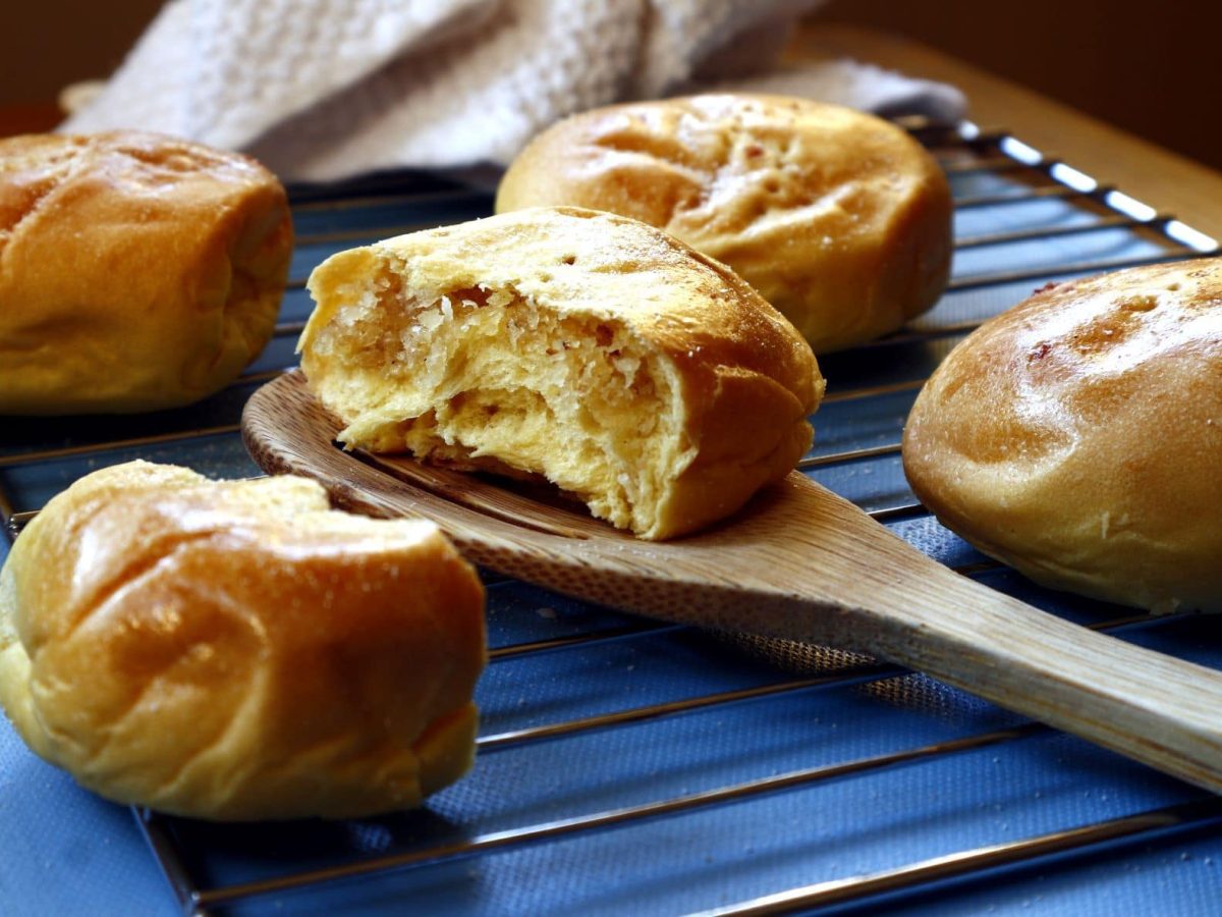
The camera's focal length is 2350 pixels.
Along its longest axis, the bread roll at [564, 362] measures 78 mm.
